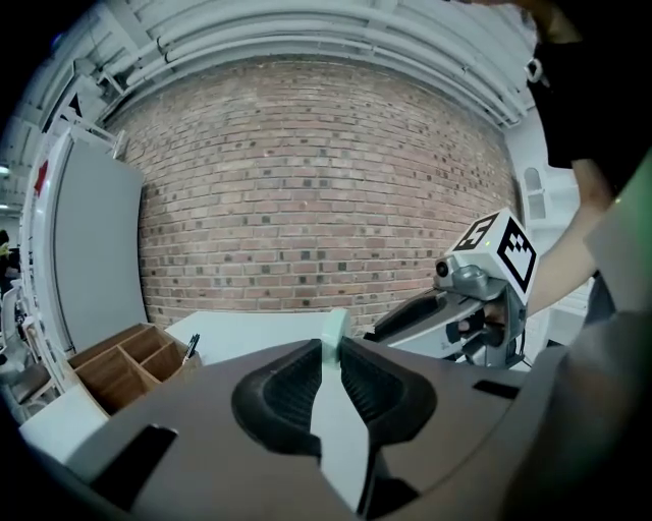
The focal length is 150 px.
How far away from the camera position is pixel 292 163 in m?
0.680

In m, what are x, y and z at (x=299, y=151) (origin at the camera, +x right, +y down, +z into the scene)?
(-0.151, -0.568, 0.677)

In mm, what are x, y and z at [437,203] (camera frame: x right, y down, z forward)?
(677, -373, 813)

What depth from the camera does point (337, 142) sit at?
2.295 feet

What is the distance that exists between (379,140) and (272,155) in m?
0.600

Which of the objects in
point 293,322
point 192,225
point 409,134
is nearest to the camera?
point 293,322

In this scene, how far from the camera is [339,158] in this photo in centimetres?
70.9

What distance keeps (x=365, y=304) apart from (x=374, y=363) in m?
0.765

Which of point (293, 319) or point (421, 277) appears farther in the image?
point (421, 277)

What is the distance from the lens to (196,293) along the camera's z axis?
661mm

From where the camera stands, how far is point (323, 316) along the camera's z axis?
0.572 meters

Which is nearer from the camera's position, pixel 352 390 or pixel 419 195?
pixel 352 390

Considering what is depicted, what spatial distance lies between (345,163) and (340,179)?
0.330 feet

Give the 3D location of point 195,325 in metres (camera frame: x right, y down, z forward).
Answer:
(-0.481, 0.226, 0.431)

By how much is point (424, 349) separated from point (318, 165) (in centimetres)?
82.6

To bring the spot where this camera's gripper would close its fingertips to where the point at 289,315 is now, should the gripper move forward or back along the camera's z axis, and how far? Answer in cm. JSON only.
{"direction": "forward", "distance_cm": 46.4}

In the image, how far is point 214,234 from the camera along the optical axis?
65.6cm

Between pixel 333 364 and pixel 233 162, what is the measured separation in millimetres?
935

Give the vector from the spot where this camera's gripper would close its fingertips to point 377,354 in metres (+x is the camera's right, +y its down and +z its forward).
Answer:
(0.019, -0.002, -0.033)

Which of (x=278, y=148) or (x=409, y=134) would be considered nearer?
(x=278, y=148)

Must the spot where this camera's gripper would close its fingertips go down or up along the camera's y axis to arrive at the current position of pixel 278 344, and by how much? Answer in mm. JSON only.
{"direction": "down", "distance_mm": 174}

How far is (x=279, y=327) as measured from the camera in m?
0.486

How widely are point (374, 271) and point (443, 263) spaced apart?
644 millimetres

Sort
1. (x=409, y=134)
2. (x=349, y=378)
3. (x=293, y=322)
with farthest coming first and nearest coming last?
(x=409, y=134)
(x=293, y=322)
(x=349, y=378)

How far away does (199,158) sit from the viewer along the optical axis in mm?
601

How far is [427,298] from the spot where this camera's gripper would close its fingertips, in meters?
0.115

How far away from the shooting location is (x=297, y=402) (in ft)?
0.227
